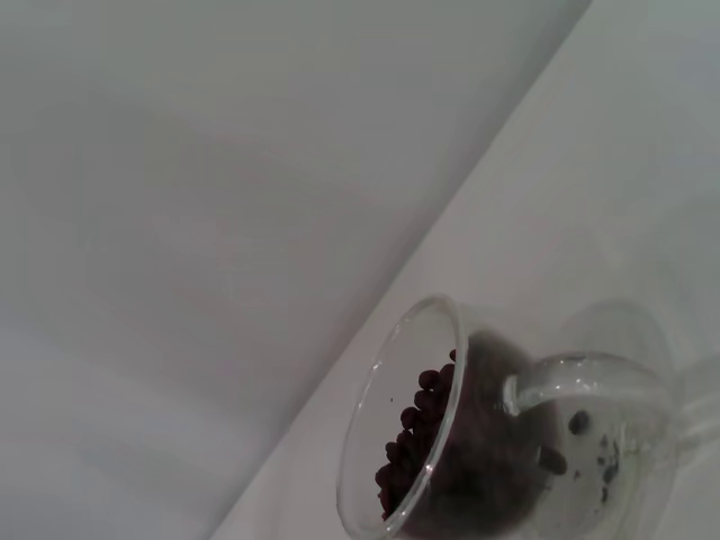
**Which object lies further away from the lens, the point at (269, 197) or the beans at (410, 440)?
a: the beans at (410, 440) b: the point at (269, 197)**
b

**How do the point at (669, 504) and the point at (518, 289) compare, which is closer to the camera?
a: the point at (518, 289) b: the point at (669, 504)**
b

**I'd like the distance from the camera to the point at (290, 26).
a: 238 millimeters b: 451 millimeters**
b

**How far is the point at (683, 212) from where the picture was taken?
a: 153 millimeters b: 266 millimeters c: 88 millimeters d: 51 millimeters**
b

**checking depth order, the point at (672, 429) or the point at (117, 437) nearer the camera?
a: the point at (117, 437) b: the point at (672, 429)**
b

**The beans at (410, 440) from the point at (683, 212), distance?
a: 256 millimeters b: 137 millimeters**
b

